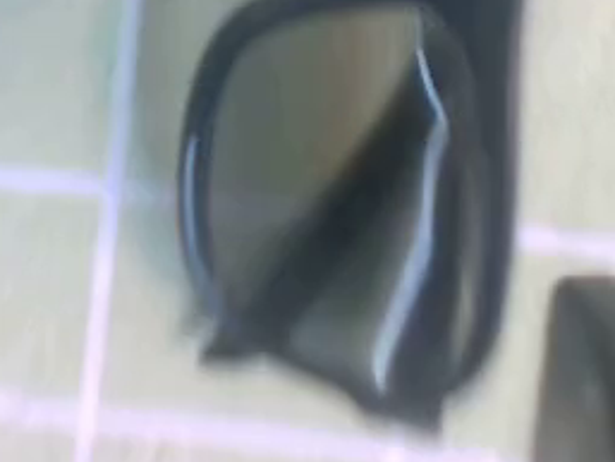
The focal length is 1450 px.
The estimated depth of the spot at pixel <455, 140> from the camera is 20.0 cm.
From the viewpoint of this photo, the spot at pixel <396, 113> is 20.2 cm away.
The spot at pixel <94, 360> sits 22.2 cm from the camera.
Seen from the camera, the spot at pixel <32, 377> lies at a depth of 22.2 cm.
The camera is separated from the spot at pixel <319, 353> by 21.3 cm.
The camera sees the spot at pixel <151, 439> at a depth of 22.8 cm.
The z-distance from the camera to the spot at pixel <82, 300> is 21.7 cm.
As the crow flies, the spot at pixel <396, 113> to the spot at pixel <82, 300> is 5.5 cm.
